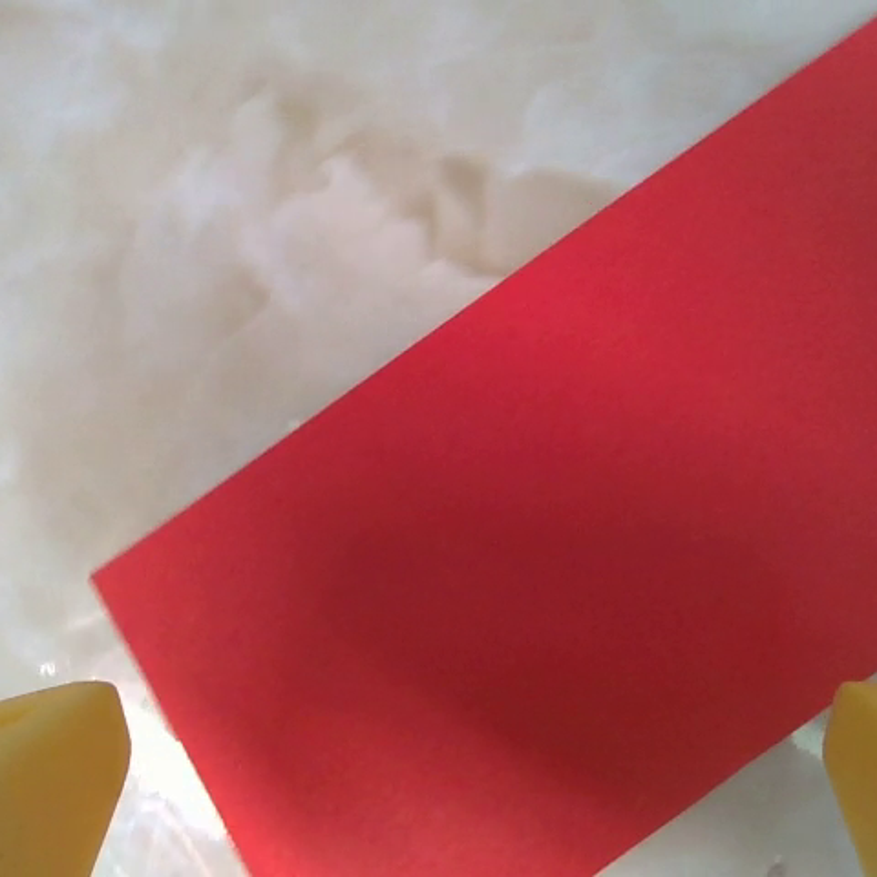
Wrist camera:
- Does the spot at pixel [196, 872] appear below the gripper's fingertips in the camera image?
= yes
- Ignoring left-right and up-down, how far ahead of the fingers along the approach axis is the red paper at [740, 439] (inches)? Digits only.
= 1.9
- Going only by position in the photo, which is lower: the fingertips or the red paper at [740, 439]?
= the fingertips
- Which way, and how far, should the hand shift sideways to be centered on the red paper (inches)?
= right by 1.9
